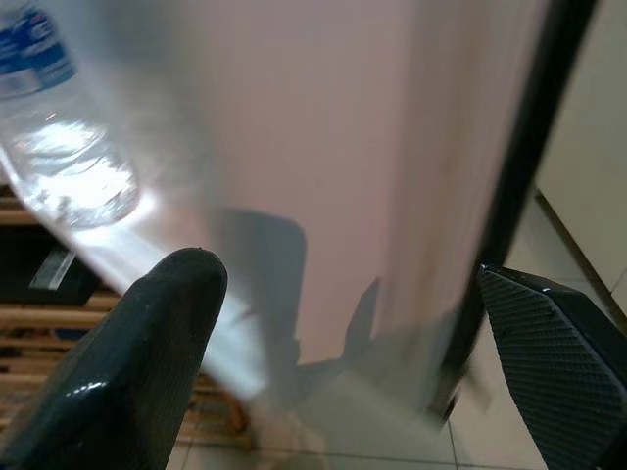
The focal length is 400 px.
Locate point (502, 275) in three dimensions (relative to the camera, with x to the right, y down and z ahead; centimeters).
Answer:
(4.3, 0.9, 9.2)

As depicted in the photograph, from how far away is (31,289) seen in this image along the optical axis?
529mm

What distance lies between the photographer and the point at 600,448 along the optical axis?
0.203 ft

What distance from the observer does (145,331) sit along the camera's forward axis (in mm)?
62

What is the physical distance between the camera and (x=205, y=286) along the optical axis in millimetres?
86

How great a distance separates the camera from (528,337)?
8.0cm

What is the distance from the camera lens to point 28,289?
0.529 m

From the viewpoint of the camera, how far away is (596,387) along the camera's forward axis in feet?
0.203

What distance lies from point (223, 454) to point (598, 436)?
0.922 meters

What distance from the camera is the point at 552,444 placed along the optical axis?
0.238 feet

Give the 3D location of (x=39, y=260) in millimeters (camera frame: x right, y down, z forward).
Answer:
(-374, 34, 538)

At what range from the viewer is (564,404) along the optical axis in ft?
0.227

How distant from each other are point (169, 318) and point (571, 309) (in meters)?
0.070

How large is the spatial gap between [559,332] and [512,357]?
0.020 metres

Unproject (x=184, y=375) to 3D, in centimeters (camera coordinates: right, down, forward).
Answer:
(-2.5, 2.7, 7.7)

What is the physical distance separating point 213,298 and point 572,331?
2.80 inches

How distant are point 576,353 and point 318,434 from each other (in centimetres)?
89.4
